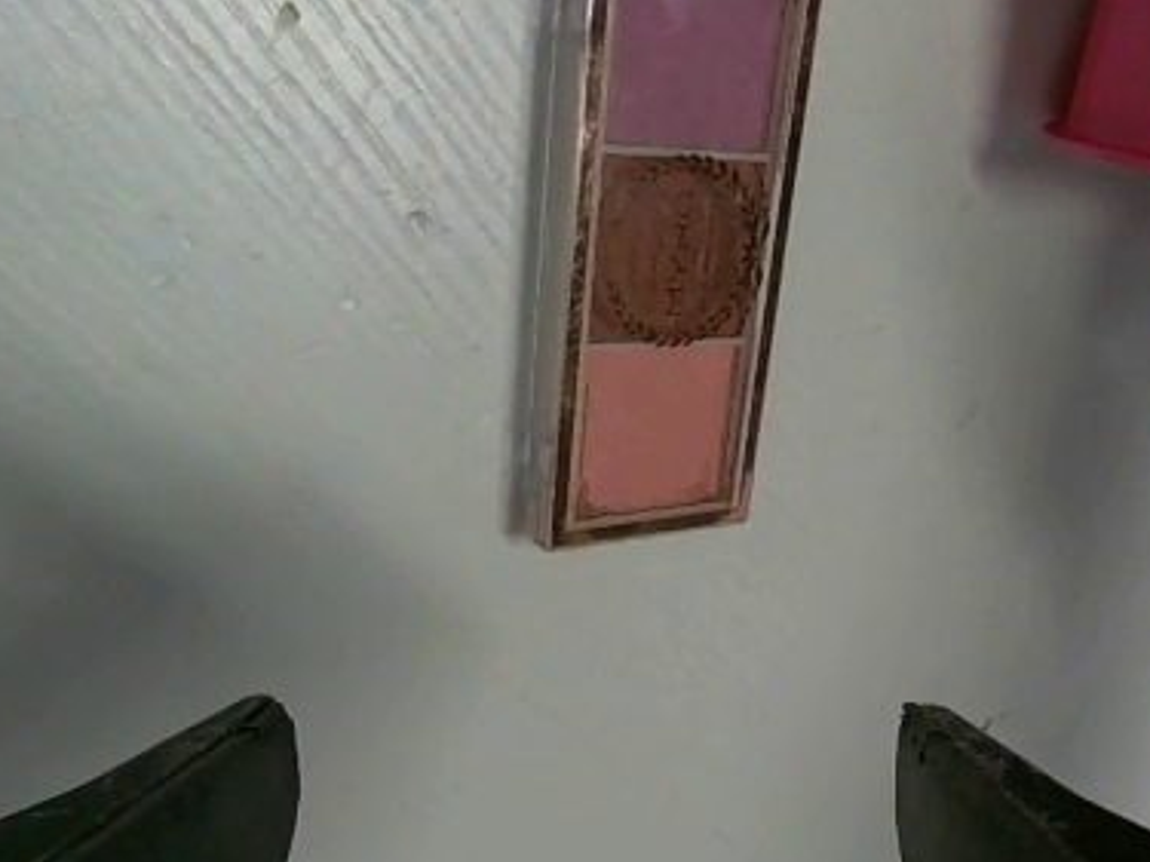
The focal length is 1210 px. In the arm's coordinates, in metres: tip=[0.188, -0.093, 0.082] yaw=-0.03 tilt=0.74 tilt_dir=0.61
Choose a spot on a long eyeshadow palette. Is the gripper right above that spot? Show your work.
Long eyeshadow palette: at (688, 10)
Where the gripper would land: (351, 533)
Offset right in the image: about 0.063 m
Offset up in the image: about 0.079 m
Image right, in the arm's axes = (cos(yaw), sin(yaw)) = (cos(-0.03), sin(-0.03)) = (1.000, -0.030)
Image up, in the arm's axes = (-sin(yaw), cos(yaw)) = (0.030, 1.000)
Move = offset right * image right + offset up * image up = 0.063 * (1.000, -0.030) + 0.079 * (0.030, 1.000) = (0.065, 0.077) m
New position = tip + move = (0.188, -0.093) + (0.065, 0.077) = (0.253, -0.016) m
Length of the move = sqrt(0.065^2 + 0.077^2) = 0.101 m
Lined up (within 0.02 m)? 0.101 >= 0.02, so no
